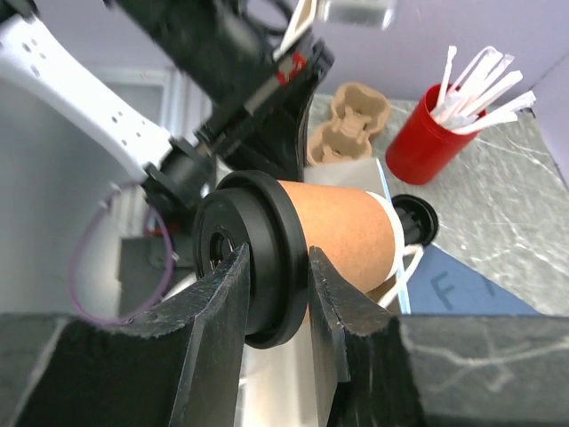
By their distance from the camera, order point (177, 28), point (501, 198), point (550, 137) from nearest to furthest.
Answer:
point (177, 28), point (501, 198), point (550, 137)

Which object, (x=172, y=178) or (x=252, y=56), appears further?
(x=172, y=178)

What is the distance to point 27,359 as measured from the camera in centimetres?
3.1

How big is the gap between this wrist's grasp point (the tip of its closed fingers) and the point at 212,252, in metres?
0.042

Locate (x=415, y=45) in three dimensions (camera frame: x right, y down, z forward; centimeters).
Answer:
(24.1, -32.1, 67.1)

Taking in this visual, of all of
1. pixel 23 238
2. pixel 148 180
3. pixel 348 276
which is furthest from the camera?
pixel 23 238

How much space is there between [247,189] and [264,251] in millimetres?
32

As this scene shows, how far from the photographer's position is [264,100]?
0.214 m

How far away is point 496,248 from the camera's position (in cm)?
62.6

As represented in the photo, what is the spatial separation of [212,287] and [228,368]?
2.4cm

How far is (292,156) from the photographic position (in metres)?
0.258

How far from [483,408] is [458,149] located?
606 millimetres

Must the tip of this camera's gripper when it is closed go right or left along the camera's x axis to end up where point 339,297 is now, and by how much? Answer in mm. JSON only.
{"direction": "right", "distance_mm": 18}

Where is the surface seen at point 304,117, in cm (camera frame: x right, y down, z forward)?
(0.9, -6.3, 23.6)

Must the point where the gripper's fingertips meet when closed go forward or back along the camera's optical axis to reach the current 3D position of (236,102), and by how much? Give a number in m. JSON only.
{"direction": "forward", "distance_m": 0.068}

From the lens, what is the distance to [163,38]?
213 mm

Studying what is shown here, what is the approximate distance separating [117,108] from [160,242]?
20.4 centimetres

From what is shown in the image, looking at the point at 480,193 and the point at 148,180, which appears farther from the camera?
the point at 480,193

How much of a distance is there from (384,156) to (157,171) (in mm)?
429

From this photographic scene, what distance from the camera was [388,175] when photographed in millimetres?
655

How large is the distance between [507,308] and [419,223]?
21.2 cm

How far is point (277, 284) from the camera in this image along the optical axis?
14.2 cm

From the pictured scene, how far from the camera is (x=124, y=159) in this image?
0.420 m

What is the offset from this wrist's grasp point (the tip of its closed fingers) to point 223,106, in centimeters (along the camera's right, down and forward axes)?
(-3.7, -8.5, 7.1)

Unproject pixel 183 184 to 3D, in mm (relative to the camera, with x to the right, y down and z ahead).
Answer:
(-135, -34, 436)

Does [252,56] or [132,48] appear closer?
[252,56]

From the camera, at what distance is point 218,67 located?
0.217 metres
